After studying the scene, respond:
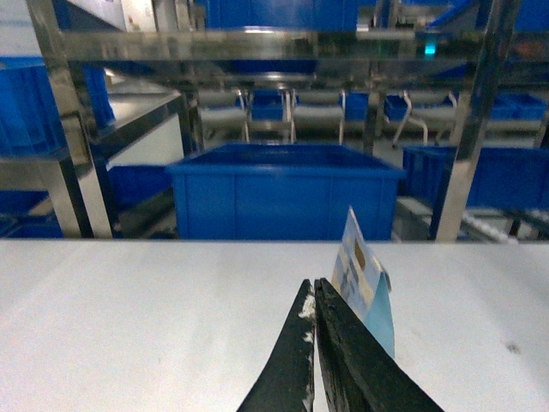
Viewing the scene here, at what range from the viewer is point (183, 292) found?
525mm

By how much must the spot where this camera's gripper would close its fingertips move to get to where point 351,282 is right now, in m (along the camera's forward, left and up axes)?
(0.287, -0.068, -0.055)

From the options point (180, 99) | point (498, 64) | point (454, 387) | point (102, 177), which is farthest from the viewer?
point (180, 99)

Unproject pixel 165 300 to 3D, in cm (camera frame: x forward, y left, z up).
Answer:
(50.6, 17.1, -12.8)

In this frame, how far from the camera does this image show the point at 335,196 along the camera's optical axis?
26.87 inches

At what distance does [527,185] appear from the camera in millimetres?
1039

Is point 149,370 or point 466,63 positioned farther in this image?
point 466,63

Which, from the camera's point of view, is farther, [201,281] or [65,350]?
[201,281]

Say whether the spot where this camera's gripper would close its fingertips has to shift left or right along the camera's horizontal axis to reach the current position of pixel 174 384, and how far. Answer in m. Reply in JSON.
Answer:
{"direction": "left", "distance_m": 0.129}

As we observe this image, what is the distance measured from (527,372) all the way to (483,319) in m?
0.08

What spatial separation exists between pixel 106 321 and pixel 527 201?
3.835 ft

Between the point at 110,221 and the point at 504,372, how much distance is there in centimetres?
66.3

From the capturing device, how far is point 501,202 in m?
1.06

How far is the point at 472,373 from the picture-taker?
0.40m

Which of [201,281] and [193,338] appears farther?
[201,281]

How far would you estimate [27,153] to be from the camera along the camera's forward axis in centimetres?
65.4

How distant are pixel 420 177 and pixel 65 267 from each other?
1.03 metres

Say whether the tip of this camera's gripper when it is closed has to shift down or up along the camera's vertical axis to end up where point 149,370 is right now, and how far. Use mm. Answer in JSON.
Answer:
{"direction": "down", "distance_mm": 158}

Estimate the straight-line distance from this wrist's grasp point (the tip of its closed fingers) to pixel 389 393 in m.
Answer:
0.04

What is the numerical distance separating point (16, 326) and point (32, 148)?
35.9 centimetres

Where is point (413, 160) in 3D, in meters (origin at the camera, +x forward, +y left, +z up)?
(1.209, -0.459, 0.189)

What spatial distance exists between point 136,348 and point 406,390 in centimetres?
43.7

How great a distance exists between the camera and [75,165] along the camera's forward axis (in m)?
0.60

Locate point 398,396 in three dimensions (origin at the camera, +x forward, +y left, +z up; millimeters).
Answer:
(61, -21, -33)

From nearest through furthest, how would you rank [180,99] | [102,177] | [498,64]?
1. [498,64]
2. [102,177]
3. [180,99]

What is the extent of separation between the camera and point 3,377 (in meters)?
0.39

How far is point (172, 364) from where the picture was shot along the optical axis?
1.326 ft
